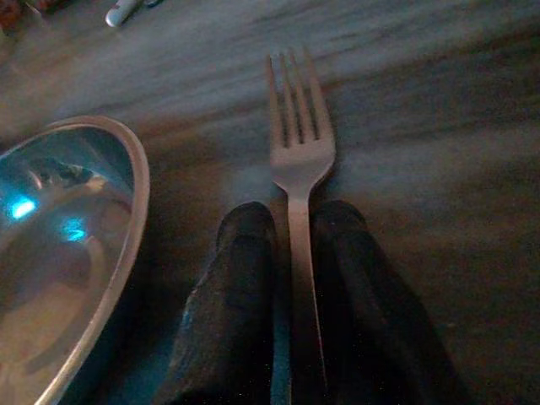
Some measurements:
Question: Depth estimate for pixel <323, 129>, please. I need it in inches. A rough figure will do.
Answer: Around 5 in.

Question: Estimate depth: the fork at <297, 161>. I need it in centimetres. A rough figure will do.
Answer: I'd say 12 cm.

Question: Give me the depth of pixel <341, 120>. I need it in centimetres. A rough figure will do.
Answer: 13 cm, roughly.

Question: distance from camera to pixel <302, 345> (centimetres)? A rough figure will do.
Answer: I'd say 8 cm.

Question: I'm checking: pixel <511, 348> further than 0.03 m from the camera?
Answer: Yep.

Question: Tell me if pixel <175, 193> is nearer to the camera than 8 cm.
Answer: Nope.

